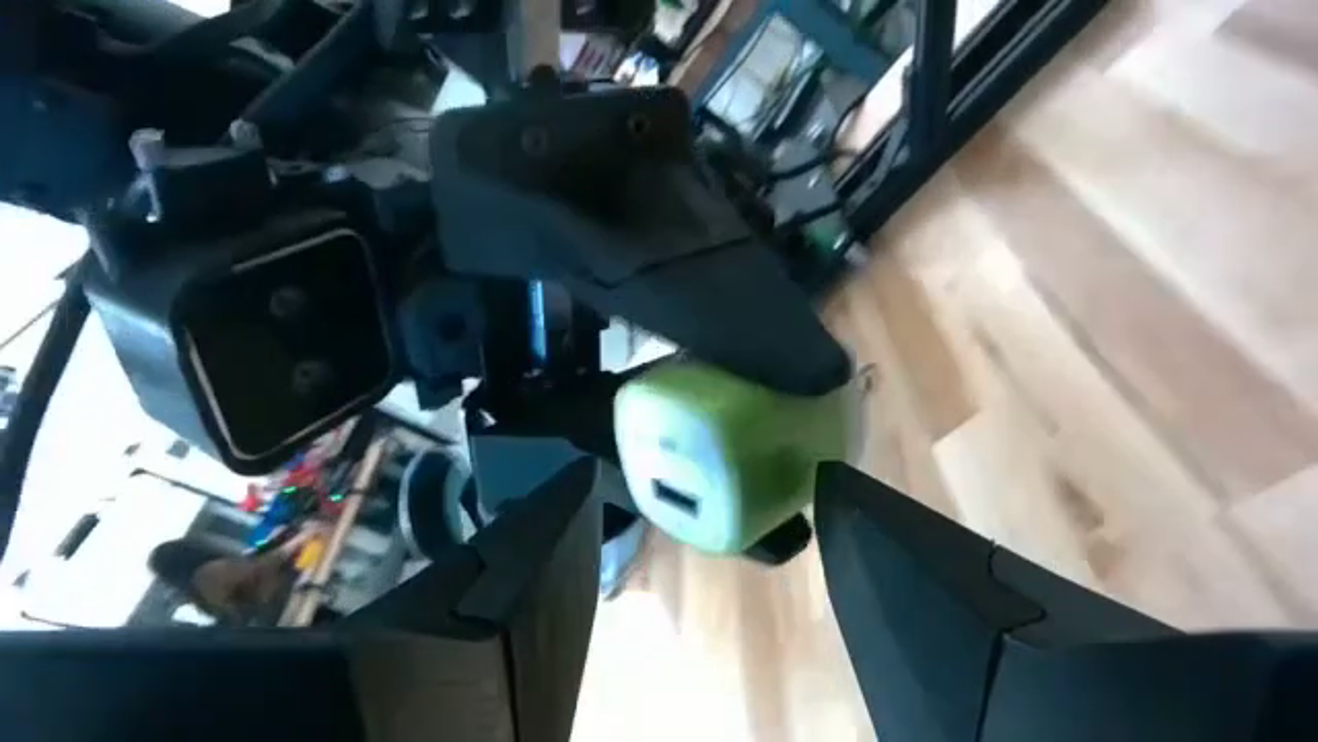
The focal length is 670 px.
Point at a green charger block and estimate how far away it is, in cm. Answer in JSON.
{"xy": [721, 458], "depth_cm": 10.5}
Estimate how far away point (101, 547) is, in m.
3.163
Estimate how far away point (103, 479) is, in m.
3.264
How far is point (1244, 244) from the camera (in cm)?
26.9
